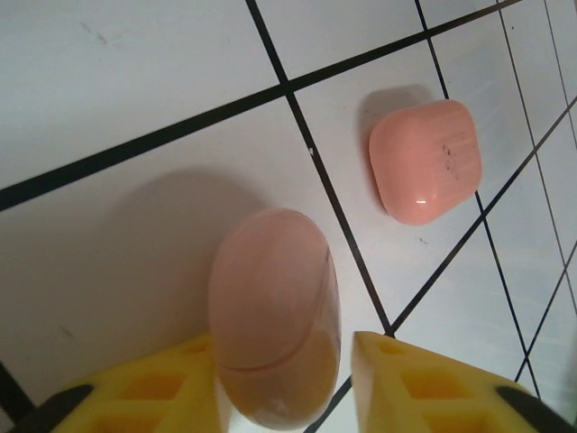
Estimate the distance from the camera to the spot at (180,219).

approx. 9.2 centimeters

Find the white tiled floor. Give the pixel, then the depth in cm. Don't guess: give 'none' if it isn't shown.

(136,82), 8.8 centimeters

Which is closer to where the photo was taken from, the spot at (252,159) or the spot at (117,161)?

the spot at (117,161)

